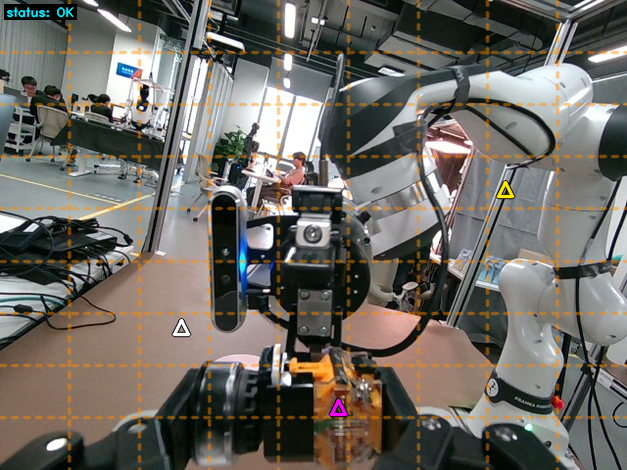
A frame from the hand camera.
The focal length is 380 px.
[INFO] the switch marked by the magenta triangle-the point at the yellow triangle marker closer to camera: switch marked by the magenta triangle
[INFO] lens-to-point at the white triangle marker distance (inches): 36.9
